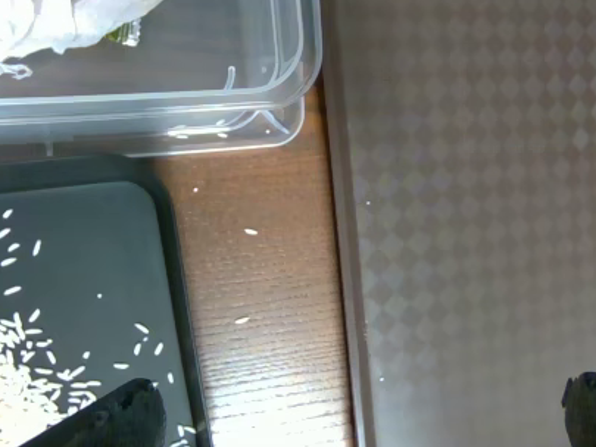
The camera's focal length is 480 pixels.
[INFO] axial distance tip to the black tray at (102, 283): 12.4 cm
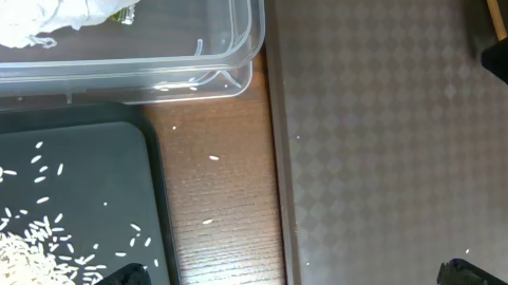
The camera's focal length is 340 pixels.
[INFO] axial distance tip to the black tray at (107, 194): 12.4 cm
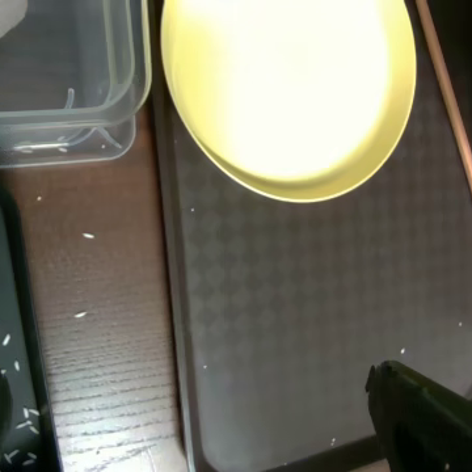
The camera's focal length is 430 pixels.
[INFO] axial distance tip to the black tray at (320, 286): 19.0 cm
